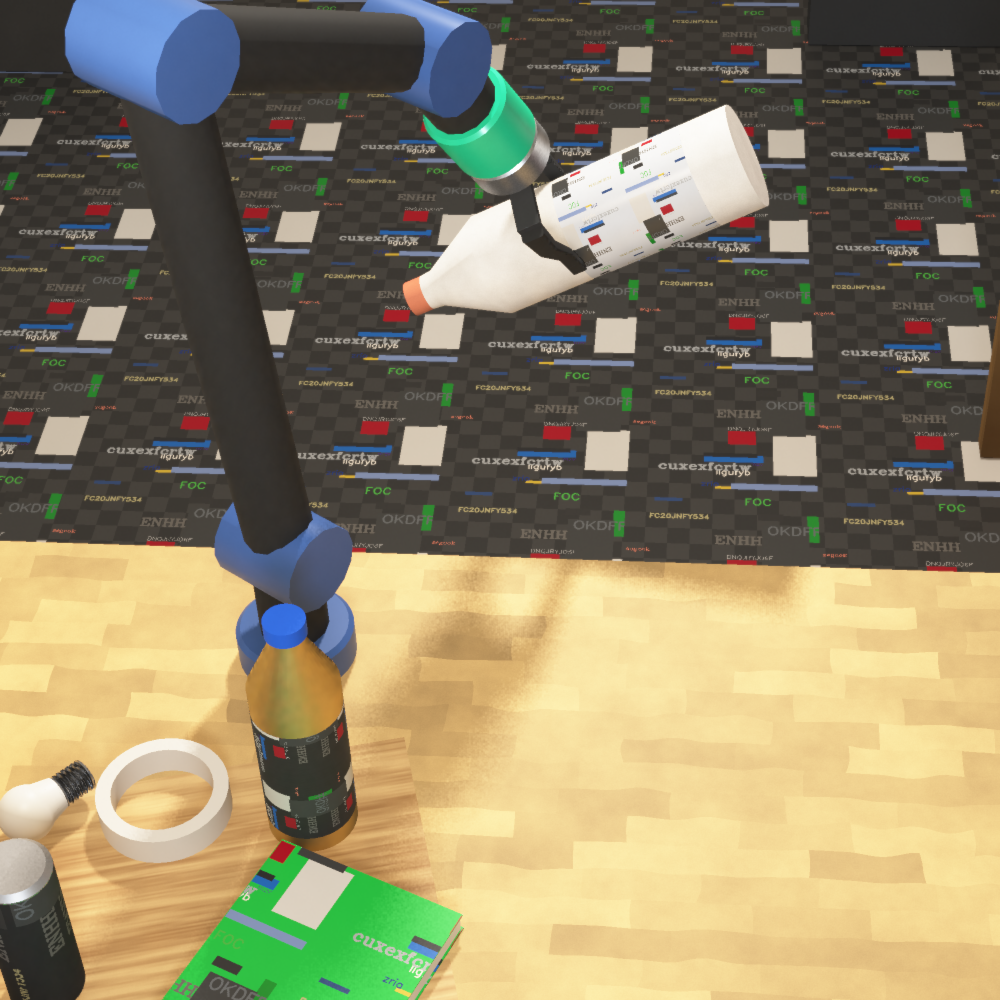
Q: Find the depth of the bulb at x=43, y=802.
A: Approximately 1.55 m.
Q: From where this photo was taken, how far away is the bottle at x=602, y=217?
A: Approximately 1.72 m.
Q: Which is the far one, the spot at x=716, y=174 or the spot at x=731, y=977?
A: The spot at x=716, y=174.
Q: Please report the distance between the lens and the spot at x=430, y=575.
A: Approximately 1.76 m.
Q: From where this photo was taken, how far away is the spot at x=594, y=232?
A: Approximately 1.72 m.
Q: distance from camera to the spot at x=788, y=873?
A: Approximately 1.52 m.
Q: What depth would a depth sensor at the camera report for the spot at x=58, y=986?
A: Approximately 1.44 m.
Q: the depth at the spot at x=287, y=563?
A: Approximately 1.58 m.
